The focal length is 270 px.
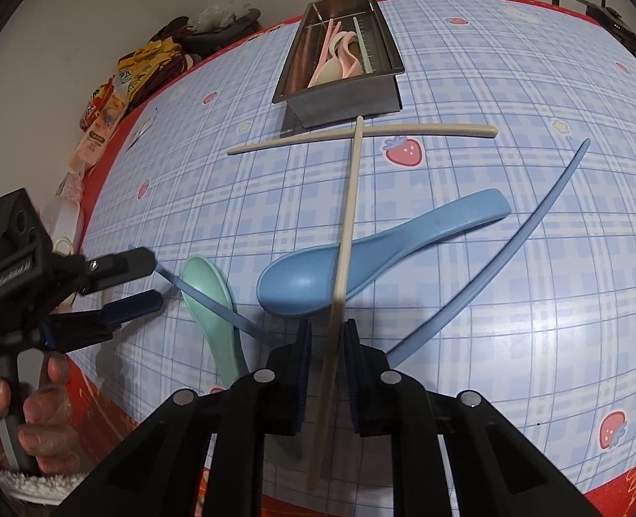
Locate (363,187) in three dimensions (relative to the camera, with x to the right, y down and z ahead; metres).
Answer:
(0.029, -0.045, 0.163)

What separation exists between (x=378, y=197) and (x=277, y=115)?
142 millimetres

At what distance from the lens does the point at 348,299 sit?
0.14 meters

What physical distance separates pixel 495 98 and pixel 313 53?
0.20 metres

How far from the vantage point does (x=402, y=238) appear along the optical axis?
4.89 inches

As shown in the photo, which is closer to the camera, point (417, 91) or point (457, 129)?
point (457, 129)

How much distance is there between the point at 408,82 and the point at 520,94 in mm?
99

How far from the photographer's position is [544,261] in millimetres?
105

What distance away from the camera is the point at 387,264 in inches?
5.05

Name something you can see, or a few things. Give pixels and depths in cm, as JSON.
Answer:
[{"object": "metal tray", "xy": [349, 97], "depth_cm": 16.3}, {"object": "beige chopstick", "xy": [346, 230], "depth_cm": 14.1}]

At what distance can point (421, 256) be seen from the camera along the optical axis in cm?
13.5

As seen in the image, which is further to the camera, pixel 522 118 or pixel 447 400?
pixel 522 118

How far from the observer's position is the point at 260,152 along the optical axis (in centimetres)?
21.4

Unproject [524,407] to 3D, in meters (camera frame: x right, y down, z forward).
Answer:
(0.103, 0.076, 0.087)

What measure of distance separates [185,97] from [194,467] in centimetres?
50.2

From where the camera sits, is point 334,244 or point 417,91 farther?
point 417,91

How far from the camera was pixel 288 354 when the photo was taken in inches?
3.52

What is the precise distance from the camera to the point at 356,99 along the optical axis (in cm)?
16.5
